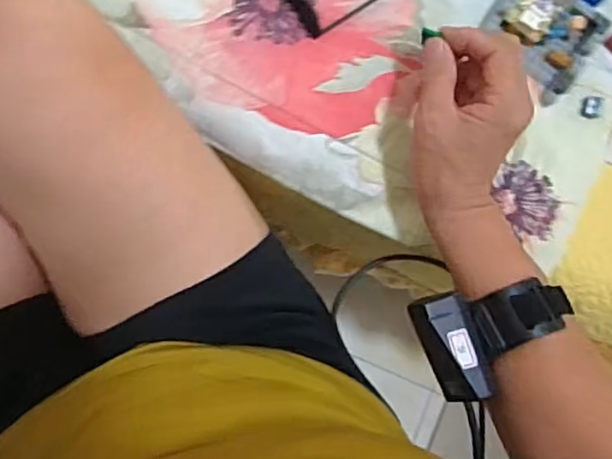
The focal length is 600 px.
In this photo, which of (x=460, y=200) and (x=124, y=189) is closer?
(x=124, y=189)

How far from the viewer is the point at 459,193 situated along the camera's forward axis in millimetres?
425

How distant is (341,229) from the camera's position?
0.592m

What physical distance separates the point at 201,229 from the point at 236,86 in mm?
116

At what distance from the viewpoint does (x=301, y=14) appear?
456 mm

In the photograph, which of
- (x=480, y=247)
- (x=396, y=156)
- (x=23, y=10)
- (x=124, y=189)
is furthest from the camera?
(x=396, y=156)

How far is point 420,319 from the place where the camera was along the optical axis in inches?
16.23

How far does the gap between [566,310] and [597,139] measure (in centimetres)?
15.8

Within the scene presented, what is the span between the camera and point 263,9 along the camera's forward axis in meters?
0.445

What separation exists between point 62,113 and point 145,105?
0.053m

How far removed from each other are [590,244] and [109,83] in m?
0.399

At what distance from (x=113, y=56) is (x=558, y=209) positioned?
356 millimetres

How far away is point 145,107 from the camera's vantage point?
0.359 m

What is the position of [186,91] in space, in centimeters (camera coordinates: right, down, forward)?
(-9.1, -10.5, 43.9)

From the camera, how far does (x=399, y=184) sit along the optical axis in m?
0.480

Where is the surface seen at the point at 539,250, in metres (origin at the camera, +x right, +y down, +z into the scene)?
(0.177, 0.015, 0.497)

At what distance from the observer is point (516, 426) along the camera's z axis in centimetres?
41.8

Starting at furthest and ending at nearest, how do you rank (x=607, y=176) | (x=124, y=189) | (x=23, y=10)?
1. (x=607, y=176)
2. (x=124, y=189)
3. (x=23, y=10)

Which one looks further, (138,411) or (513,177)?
(513,177)

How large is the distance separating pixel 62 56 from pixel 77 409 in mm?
220

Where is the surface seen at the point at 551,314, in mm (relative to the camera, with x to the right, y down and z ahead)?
(154, 53, 417)

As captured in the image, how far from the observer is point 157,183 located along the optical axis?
0.376m
